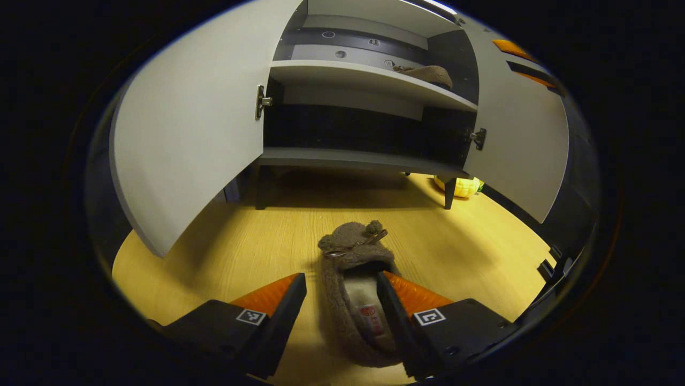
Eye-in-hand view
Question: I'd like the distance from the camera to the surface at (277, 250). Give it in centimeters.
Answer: 24.5 cm

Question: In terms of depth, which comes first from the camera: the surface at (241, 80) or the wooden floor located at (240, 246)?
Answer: the surface at (241, 80)

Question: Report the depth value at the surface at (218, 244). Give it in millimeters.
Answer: 227 mm

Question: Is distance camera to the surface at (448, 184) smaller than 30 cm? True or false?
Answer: false

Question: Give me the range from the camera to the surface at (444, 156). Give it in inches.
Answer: 17.1 in

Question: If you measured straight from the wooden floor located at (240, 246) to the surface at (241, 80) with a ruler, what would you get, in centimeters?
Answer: 27.4 cm

